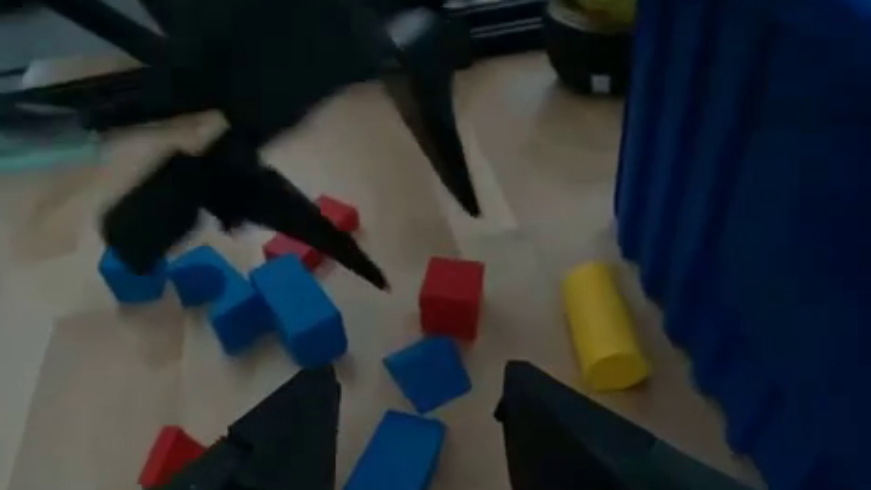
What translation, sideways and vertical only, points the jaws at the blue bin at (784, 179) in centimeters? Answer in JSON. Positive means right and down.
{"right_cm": 13.1, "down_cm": -1.9}
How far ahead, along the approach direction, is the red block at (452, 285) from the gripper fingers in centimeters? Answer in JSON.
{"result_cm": 20.4}
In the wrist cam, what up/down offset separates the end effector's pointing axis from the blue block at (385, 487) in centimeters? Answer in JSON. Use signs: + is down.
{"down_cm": 11.6}
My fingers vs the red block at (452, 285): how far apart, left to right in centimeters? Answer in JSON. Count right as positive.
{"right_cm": 4.1}
